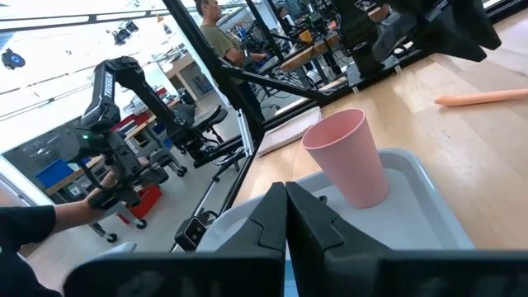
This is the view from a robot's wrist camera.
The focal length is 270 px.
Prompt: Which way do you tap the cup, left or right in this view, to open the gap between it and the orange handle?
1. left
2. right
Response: 1

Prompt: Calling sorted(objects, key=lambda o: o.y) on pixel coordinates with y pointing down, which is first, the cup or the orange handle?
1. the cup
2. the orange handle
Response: 2

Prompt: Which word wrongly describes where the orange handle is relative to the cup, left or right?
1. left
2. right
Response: 1

